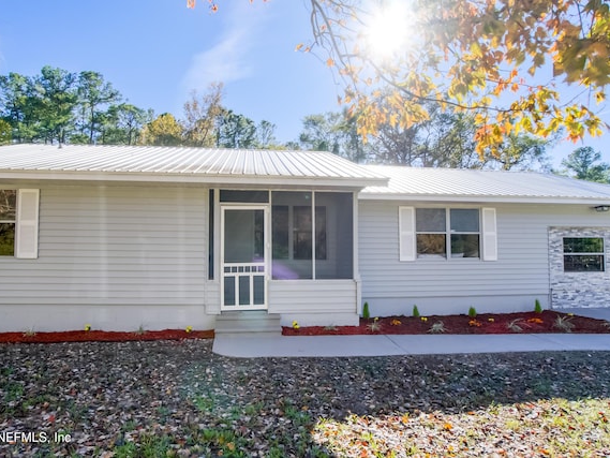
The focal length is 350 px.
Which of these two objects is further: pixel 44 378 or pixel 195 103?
pixel 195 103

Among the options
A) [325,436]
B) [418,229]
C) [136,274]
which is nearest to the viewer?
[325,436]

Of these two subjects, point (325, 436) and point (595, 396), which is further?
point (595, 396)

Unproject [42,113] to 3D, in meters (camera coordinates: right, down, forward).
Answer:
(-18.68, -8.23, 24.44)

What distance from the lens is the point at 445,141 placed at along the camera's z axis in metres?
26.3

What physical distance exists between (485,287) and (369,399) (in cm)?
562

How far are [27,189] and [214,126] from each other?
65.6 feet

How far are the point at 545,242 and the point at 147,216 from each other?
921cm

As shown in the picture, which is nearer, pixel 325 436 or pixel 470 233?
pixel 325 436

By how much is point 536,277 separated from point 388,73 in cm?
735

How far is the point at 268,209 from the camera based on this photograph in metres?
7.02

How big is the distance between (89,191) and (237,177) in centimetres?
293

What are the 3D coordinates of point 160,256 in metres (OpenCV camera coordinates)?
(-2.76, 0.53, 6.61)

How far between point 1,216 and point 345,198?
21.9 feet

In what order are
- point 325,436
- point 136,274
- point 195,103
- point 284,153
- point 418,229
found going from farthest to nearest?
point 195,103
point 284,153
point 418,229
point 136,274
point 325,436

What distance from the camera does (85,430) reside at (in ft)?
10.5

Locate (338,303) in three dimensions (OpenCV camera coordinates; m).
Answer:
(0.66, 1.47, 6.97)

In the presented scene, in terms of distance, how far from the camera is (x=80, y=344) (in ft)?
18.9

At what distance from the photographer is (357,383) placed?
4.42 meters

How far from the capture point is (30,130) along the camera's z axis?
2367 centimetres

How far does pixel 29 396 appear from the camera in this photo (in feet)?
12.6

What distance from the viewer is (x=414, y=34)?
3.26 m

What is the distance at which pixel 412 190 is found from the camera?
803 centimetres
